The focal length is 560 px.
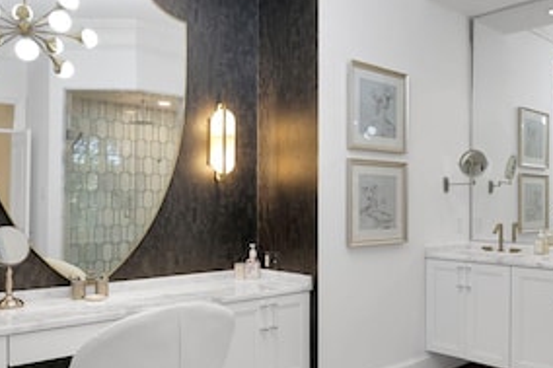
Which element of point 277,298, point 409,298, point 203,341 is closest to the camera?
point 203,341

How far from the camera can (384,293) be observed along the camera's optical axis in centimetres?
372

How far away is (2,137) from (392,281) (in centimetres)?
237

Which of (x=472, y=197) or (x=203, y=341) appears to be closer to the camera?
(x=203, y=341)

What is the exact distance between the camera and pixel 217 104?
3.76m

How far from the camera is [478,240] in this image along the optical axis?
4.17m

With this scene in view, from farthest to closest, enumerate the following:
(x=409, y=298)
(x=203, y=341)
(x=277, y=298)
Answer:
(x=409, y=298) > (x=277, y=298) > (x=203, y=341)

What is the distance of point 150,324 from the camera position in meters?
2.16

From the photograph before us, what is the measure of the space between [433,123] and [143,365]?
2724 millimetres

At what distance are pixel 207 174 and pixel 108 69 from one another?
81 centimetres

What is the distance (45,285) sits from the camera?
3186 millimetres

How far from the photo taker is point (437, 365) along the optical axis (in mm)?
3953

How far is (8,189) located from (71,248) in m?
0.40

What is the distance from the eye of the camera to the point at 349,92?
3562 mm

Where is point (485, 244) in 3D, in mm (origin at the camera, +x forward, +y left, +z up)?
(4073, -1612, -463)

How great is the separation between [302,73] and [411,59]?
0.89 m

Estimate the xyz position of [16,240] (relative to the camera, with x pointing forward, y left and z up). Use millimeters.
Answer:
(2905, 1160, -272)

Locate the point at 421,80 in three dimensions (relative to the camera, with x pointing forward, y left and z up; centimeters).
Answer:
(399, -106, 75)

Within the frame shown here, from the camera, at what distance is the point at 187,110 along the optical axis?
3653 millimetres

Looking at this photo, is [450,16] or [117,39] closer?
[117,39]

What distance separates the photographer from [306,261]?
3473 mm

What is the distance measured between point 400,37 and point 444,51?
0.50 meters

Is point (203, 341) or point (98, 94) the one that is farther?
point (98, 94)
